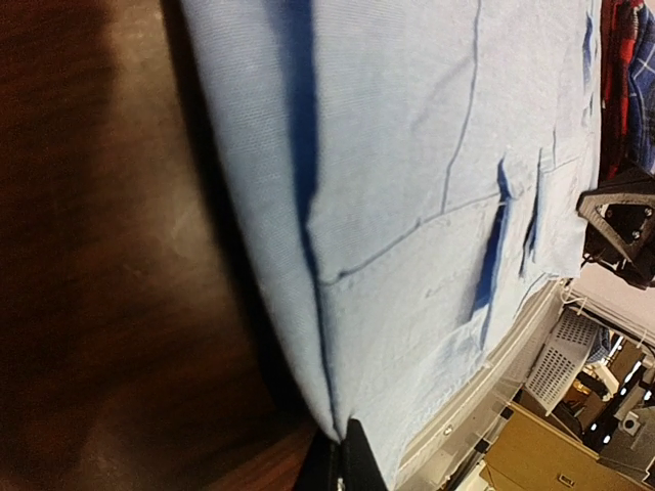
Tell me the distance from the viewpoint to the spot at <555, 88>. 10.0 cm.
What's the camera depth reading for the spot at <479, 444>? 63.2 cm.
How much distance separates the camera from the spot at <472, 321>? 13.2 cm.
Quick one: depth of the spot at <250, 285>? 6.2 cm.
